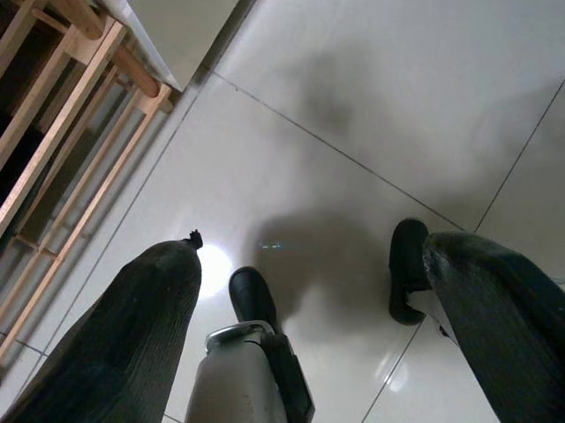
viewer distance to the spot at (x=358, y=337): 24.8 in
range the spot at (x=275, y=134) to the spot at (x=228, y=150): 3.4 in
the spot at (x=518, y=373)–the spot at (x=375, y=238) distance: 22.5 in
